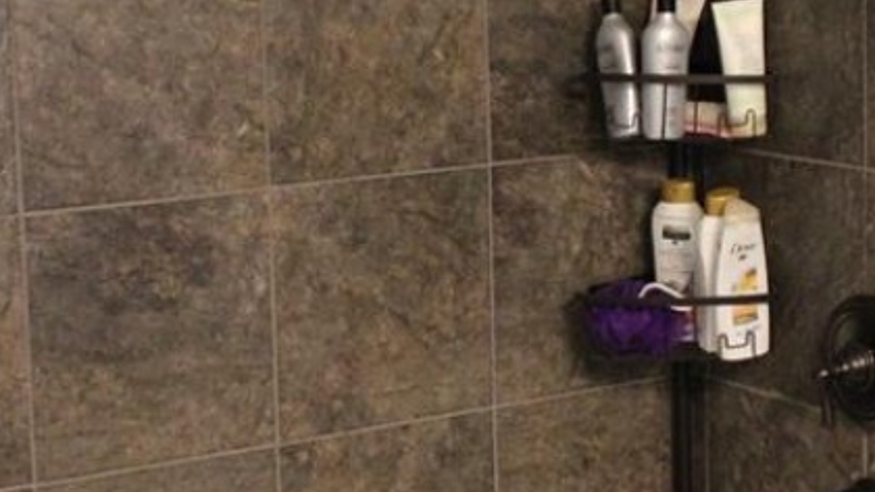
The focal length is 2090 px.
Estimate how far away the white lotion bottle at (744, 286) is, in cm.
279.3
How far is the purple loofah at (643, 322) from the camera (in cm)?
282.4
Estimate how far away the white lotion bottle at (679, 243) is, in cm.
288.7
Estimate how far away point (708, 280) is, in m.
2.812
